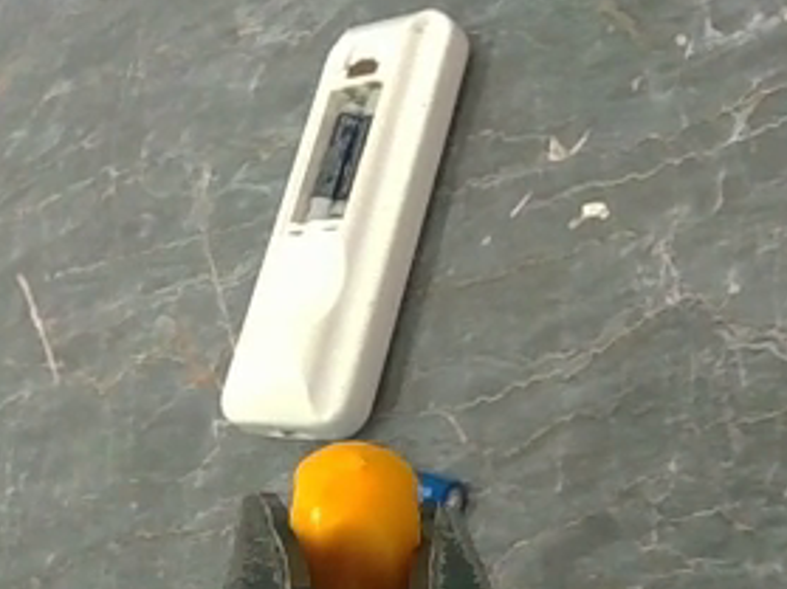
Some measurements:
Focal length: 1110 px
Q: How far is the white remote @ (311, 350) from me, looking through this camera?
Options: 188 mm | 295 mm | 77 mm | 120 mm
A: 295 mm
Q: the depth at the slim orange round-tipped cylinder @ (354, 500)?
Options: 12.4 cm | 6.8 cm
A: 12.4 cm
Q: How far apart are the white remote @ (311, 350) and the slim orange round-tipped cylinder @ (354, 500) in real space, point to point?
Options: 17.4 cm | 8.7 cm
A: 17.4 cm
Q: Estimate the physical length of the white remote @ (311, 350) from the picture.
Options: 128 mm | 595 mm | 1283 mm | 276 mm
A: 128 mm
